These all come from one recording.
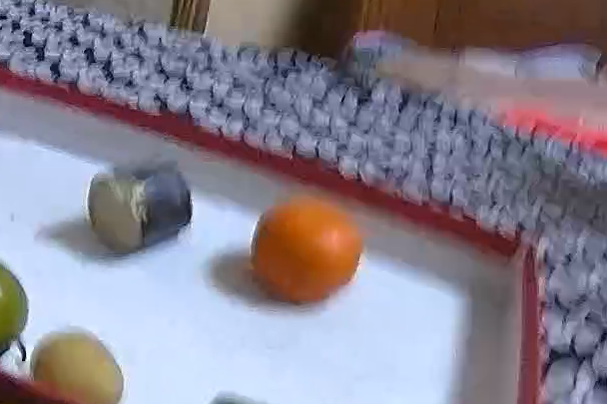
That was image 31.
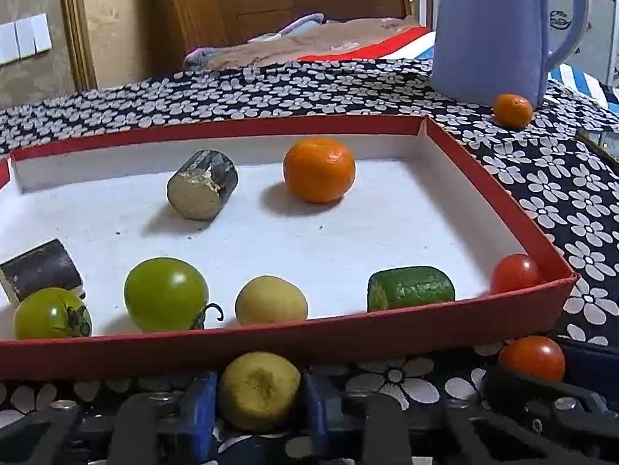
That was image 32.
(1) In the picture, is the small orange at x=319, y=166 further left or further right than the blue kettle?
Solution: Left.
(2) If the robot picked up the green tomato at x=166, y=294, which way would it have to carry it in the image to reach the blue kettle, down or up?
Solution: Up.
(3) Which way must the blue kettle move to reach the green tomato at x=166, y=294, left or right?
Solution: Left.
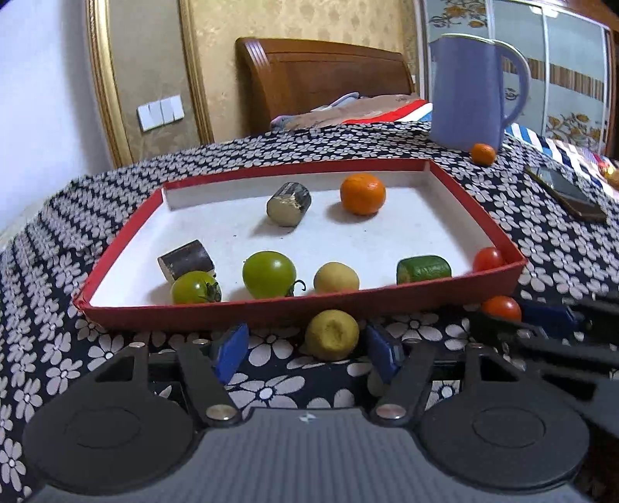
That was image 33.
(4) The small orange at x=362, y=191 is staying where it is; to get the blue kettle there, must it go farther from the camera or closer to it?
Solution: Closer.
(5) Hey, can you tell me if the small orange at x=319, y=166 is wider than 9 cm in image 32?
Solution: Nope.
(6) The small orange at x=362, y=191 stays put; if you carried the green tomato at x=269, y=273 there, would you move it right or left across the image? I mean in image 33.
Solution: Right.
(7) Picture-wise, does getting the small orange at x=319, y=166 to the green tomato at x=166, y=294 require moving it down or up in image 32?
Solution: Down.
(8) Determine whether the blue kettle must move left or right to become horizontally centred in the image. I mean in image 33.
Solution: Left.
